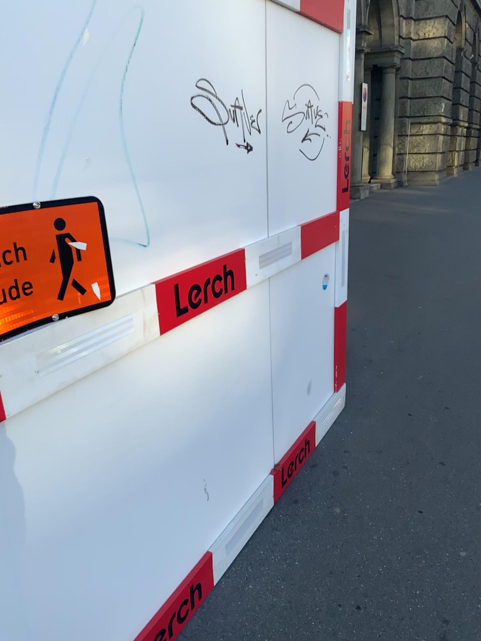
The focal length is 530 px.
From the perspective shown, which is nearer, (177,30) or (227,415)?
(177,30)

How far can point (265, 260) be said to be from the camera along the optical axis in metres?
2.02

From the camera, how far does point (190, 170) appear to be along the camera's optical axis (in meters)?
1.53

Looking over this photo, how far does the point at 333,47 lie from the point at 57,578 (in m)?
2.28

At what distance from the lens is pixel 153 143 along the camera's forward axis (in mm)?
1360

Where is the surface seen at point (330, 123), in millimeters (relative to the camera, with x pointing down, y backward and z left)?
(-870, -2434, -416)

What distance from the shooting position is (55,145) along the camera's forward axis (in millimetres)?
1094

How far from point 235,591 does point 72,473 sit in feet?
2.99

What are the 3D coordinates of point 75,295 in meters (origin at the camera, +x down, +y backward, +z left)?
(-0.04, -1.15, 0.35)

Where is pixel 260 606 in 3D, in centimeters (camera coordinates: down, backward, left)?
(97, -177, -7)

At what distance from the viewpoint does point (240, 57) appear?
1696 millimetres

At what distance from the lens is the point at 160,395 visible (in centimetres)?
153

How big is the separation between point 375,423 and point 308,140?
1.53m

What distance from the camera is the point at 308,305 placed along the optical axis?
244 centimetres

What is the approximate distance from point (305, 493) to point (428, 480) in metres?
0.56

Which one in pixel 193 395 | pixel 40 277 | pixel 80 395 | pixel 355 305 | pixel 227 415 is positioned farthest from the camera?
pixel 355 305

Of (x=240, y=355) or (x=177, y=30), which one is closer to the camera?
(x=177, y=30)

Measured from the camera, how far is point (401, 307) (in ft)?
15.2

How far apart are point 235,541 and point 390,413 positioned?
1304 mm

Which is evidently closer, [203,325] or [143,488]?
[143,488]

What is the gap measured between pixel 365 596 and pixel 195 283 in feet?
3.95

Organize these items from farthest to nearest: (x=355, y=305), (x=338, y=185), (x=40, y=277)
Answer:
(x=355, y=305) > (x=338, y=185) > (x=40, y=277)

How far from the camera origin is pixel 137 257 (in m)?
1.34
